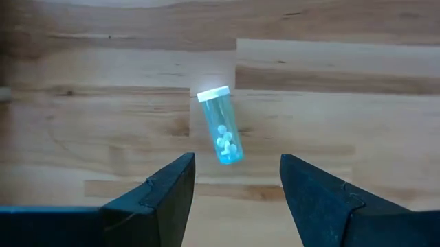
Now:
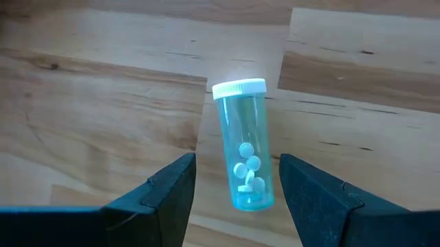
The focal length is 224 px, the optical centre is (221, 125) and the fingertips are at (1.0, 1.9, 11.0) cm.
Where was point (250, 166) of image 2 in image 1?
[226, 138]
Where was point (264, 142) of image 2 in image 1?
[233, 123]
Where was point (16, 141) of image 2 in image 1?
[45, 154]
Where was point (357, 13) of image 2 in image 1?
[274, 40]
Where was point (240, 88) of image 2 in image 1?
[215, 93]
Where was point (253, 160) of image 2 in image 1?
[227, 134]
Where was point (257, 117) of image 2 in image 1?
[227, 109]
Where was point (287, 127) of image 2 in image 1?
[244, 111]
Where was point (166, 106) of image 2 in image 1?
[164, 110]
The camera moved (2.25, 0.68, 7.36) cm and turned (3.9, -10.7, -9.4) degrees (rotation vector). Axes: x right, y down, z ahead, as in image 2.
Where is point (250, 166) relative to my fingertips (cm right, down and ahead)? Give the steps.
Same point in image 1: (226, 138)
Lens distortion: small
Corrected for the turn = (226, 138) rotated by (-3.9, 10.7, 9.4) degrees = (265, 158)
Disparity in x = 265 - 250 = 15 px
Pixels from centre = 265 - 221 = 44 px
Depth = (focal length × move right - pixels from centre × move ahead) / disparity = (224 × 2.25 - 44 × 7.36) / 15 = (504 - 323.84) / 15 = 180.16 / 15 = 12.0 cm
Right of the camera = (x - centre x) × depth / focal length = (250 - 221) × 12.0 / 224 = 1.6 cm
Down from the camera = (y - centre y) × depth / focal length = (166 - 125) × 12.0 / 224 = 2.2 cm
Offset = (right, down, depth) - fingertips = (1.6, 2.2, 12.0) - (1.0, 1.9, 11.0) = (0.6, 0.3, 1.0) cm
Is that point where the fingertips would close? maybe
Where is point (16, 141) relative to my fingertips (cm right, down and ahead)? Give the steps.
Same point in image 1: (45, 154)
Lens distortion: small
Corrected for the turn = (45, 154) rotated by (-3.9, 10.7, 9.4) degrees = (100, 142)
Disparity in x = 100 - 16 = 84 px
Pixels from centre = 100 - 221 = -121 px
Depth = (focal length × move right - pixels from centre × move ahead) / disparity = (224 × 2.25 - (-121) × 7.36) / 84 = (504 - (-890.56)) / 84 = 1394.56 / 84 = 16.6 cm
Right of the camera ≈ -15.5 cm
Down from the camera ≈ 1.2 cm
Offset = (right, down, depth) - fingertips = (-15.5, 1.2, 16.6) - (1.0, 1.9, 11.0) = (-16.5, -0.7, 5.6) cm
Is that point where the fingertips would close? no
